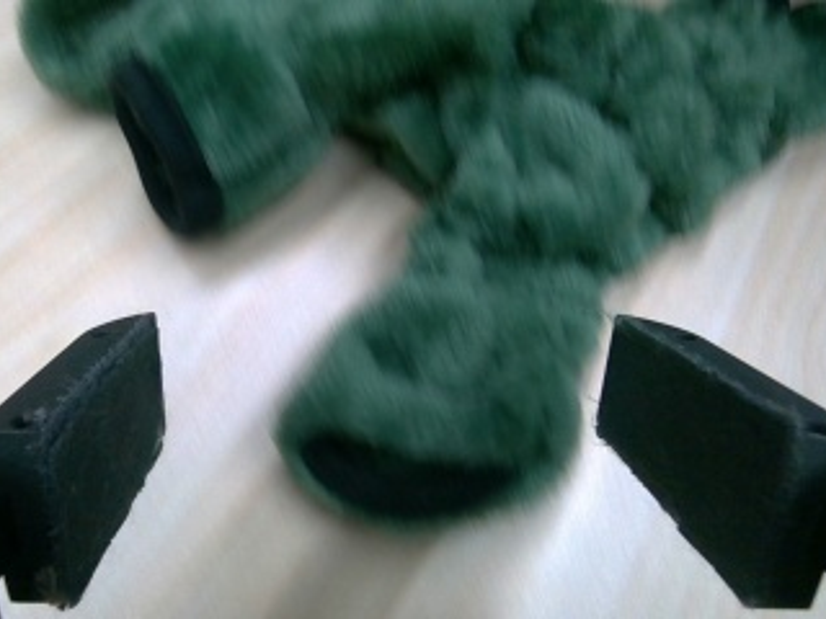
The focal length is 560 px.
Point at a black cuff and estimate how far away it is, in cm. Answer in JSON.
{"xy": [181, 186], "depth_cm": 14.5}
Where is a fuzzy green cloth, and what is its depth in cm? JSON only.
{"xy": [571, 117], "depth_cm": 14.8}
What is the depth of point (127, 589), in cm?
12.8
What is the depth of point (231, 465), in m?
0.141
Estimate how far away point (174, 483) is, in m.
0.138
